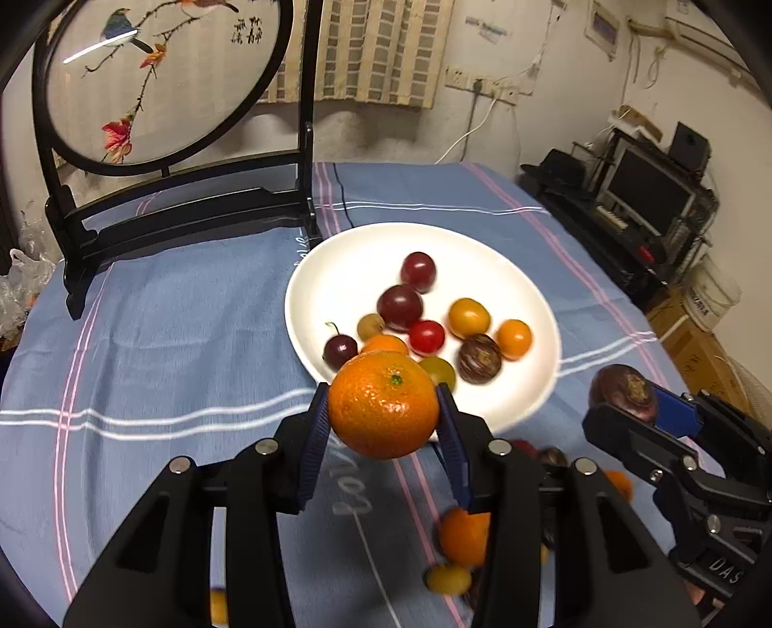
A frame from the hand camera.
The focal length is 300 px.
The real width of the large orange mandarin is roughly 4.1 cm.
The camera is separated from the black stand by 28.7 cm.
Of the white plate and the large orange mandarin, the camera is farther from the white plate.
